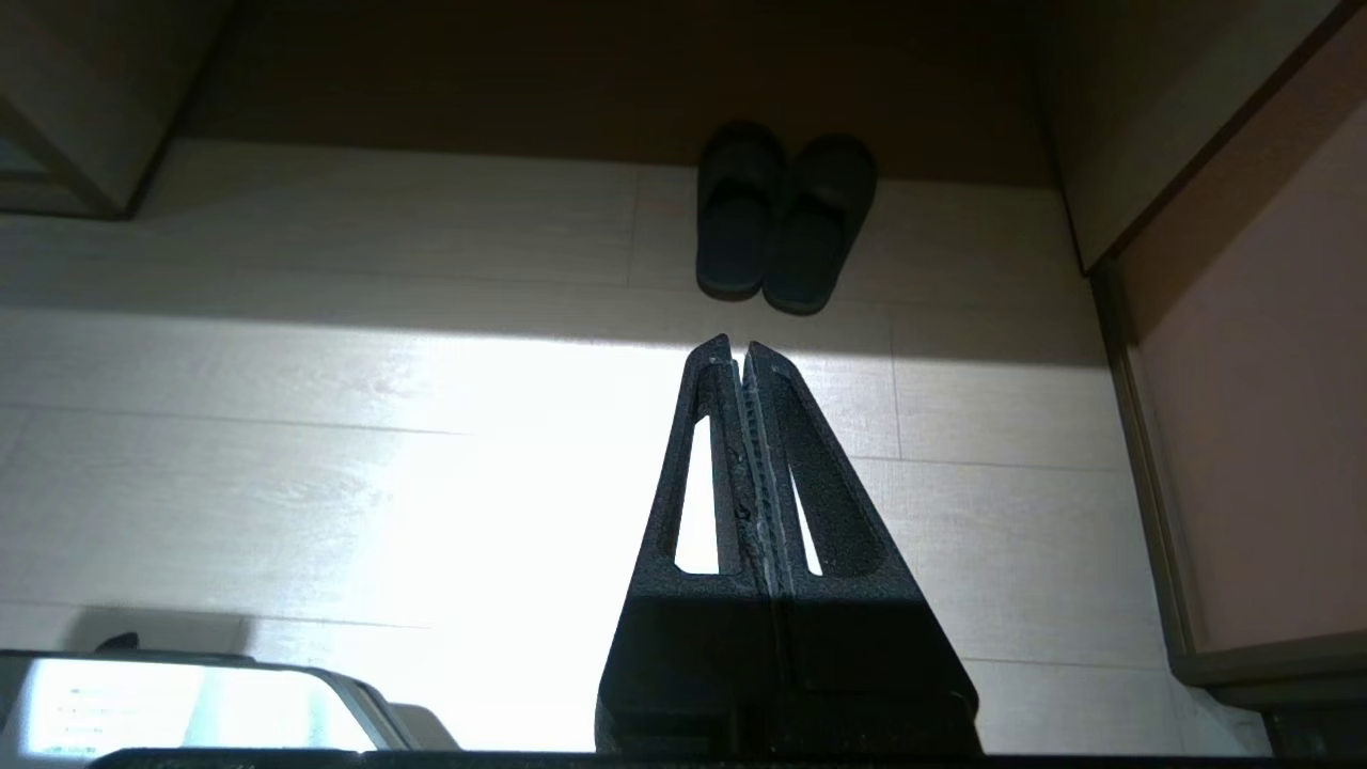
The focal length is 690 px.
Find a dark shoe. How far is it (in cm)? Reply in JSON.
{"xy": [833, 172], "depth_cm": 82.7}
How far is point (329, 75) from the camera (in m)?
0.935
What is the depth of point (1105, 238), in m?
0.779
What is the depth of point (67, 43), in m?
0.727
